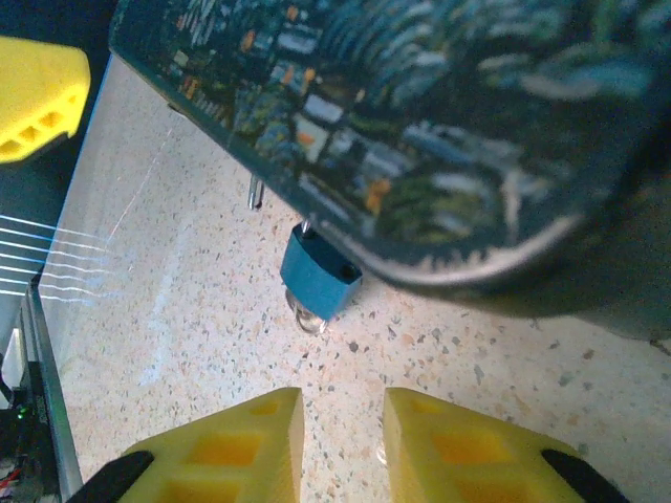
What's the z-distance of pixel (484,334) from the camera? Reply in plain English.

Somewhere near 4 inches.

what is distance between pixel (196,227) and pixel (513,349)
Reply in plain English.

Best guess: 7 inches.

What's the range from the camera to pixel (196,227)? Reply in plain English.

I'd say 9 inches.

